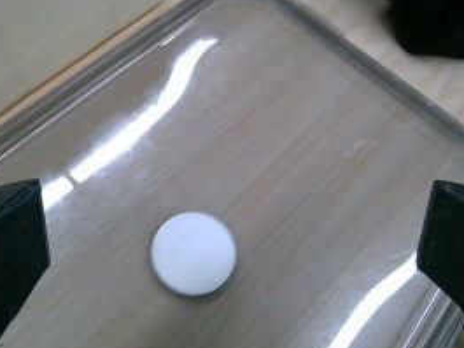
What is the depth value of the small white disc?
About 0.161 m.

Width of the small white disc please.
Somewhere near 0.035 m.

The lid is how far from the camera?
Approximately 0.193 m.

